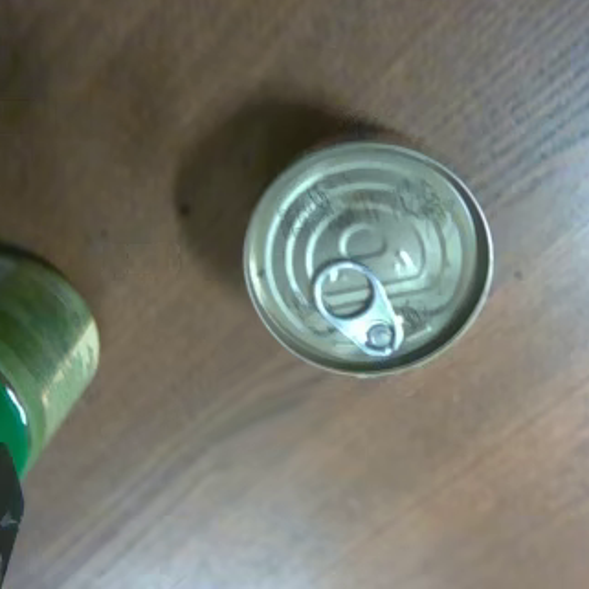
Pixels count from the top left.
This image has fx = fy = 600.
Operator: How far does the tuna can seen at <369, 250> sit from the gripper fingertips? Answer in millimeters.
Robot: about 97 mm
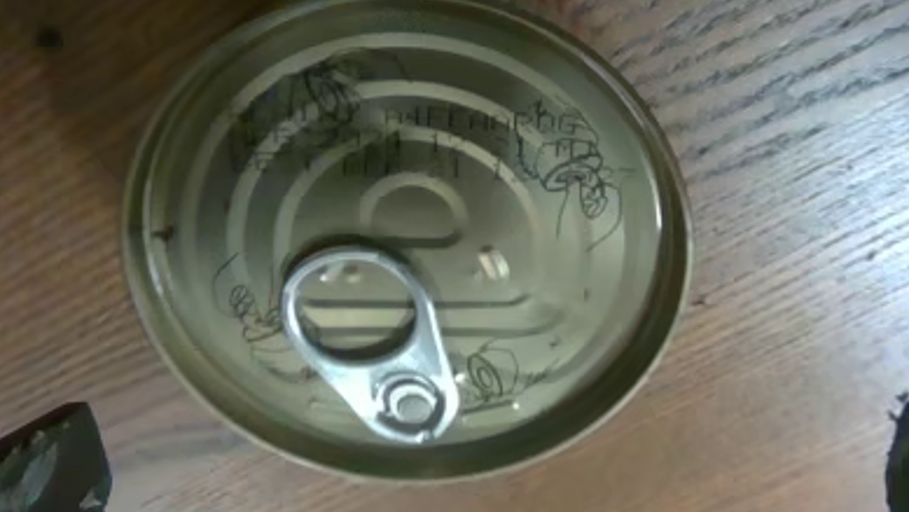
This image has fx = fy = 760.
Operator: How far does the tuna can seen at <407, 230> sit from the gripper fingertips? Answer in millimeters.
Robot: about 30 mm
